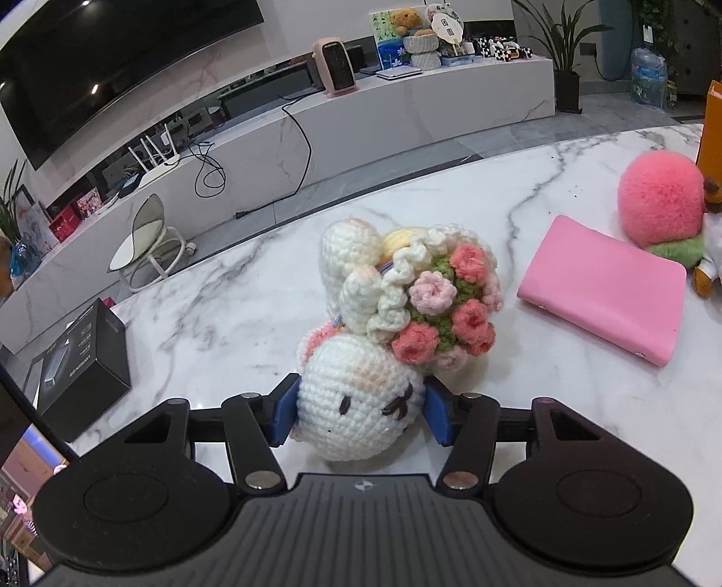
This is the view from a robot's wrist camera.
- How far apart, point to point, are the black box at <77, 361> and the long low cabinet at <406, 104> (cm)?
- Best guess: 130.5 cm.
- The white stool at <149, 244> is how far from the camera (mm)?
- It's about 965 mm away.
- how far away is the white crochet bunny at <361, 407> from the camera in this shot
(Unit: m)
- I'd estimate 0.118 m.
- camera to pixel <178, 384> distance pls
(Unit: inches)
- I'd say 8.6 in.
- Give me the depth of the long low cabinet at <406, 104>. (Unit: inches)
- The camera is 44.8 in from the long low cabinet at <406, 104>.
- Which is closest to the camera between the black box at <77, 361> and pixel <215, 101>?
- It looks like the black box at <77, 361> is nearer.
